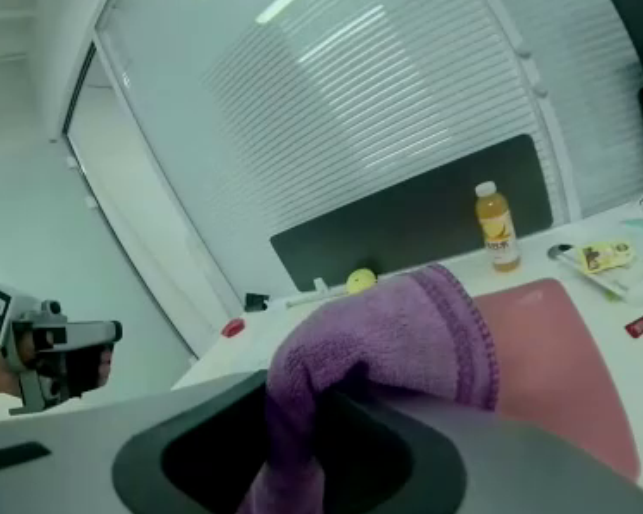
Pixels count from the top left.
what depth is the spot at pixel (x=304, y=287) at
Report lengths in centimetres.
92.4 centimetres.
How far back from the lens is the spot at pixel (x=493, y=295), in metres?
0.485 metres.
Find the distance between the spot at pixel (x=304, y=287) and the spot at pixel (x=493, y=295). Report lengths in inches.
23.7 inches.
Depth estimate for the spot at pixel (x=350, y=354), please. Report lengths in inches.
3.5 inches.
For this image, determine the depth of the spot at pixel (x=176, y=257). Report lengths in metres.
1.839 metres.
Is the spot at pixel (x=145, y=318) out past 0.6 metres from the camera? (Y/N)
Y.
